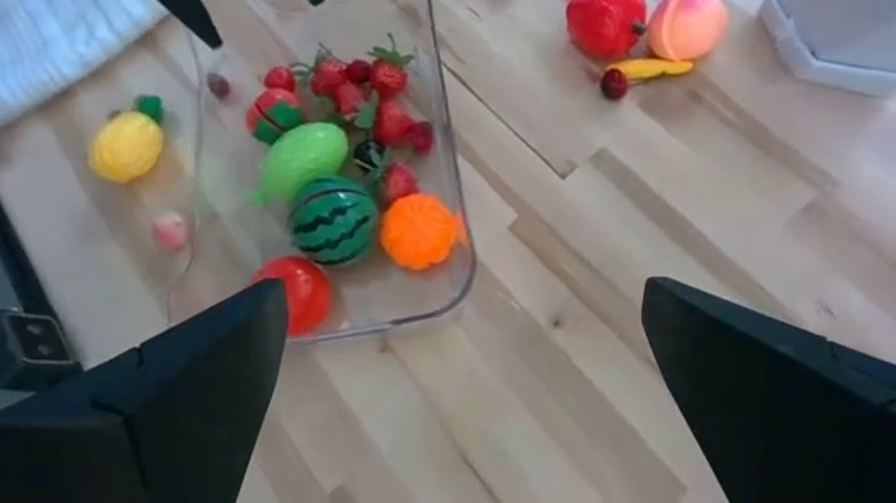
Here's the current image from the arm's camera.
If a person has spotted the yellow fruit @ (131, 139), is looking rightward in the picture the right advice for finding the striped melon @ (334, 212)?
Yes.
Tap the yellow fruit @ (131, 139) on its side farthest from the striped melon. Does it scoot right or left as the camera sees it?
Right.
